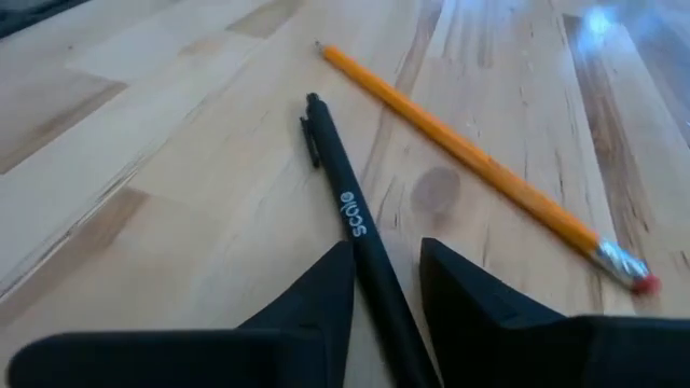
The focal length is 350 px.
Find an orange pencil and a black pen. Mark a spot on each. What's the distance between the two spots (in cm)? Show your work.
Orange pencil: pixel (626, 267), depth ≈ 7.9 cm
Black pen: pixel (394, 321), depth ≈ 6.5 cm
Offset across the image ≈ 5.6 cm
Depth offset = 7.9 − 6.5 = 1.4 cm
Distance = √(offset across the image² + depth offset²) = √(5.6² + 1.4²) = 5.8 cm
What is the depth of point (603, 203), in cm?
9.7
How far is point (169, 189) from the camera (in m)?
0.09
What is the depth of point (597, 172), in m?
0.10
